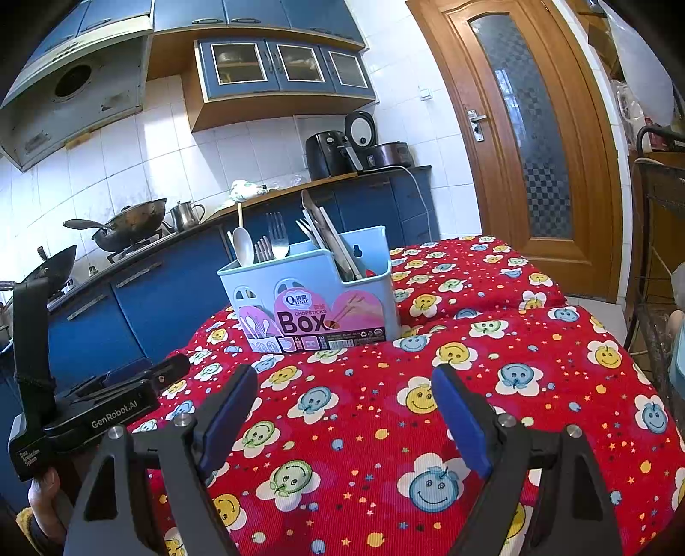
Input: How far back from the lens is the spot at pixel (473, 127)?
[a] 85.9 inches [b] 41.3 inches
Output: [b]
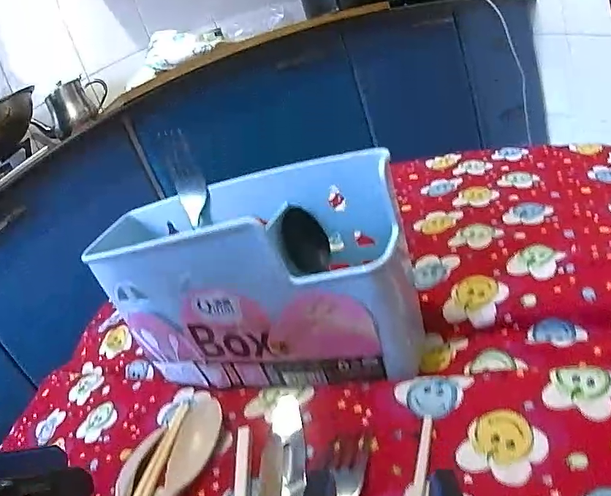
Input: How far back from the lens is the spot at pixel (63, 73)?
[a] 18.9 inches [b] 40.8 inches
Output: [b]
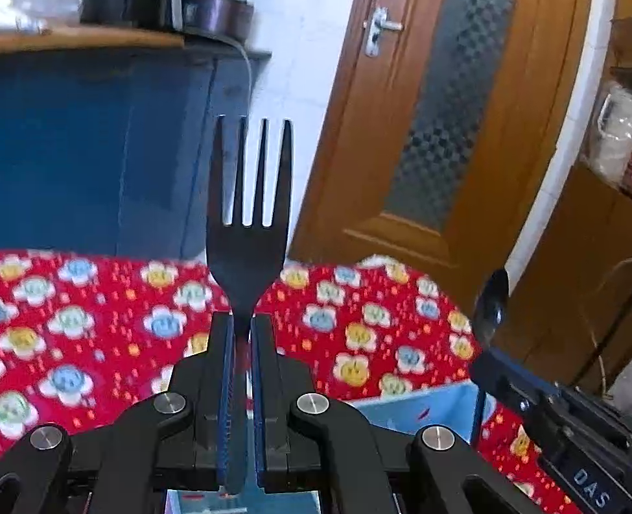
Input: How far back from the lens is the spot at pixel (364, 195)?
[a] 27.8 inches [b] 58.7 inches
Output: [b]
